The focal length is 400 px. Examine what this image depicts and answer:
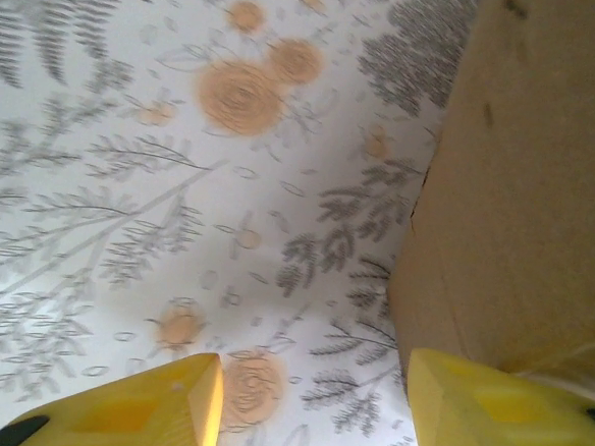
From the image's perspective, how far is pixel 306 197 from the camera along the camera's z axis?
0.200 m

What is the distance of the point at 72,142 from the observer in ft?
0.592

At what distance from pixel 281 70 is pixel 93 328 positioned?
0.159m

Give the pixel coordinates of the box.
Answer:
(530, 184)

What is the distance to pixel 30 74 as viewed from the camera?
0.610ft

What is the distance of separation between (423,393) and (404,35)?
240 mm

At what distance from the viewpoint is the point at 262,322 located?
0.175 meters

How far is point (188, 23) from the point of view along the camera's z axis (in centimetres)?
21.7

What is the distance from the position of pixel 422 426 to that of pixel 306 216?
0.124m

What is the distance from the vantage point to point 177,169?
0.618 ft

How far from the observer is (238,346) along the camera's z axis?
0.554 ft

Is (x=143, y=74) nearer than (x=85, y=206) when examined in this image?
No

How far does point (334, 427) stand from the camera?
16.8cm

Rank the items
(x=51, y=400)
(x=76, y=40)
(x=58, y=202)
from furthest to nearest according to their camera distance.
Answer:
(x=76, y=40)
(x=58, y=202)
(x=51, y=400)

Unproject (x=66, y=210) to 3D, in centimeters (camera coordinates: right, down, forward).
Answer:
(-9.8, -0.5, 17.0)

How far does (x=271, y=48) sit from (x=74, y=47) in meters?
0.100

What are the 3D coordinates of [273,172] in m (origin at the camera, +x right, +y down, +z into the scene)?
(-0.012, -0.025, 0.200)
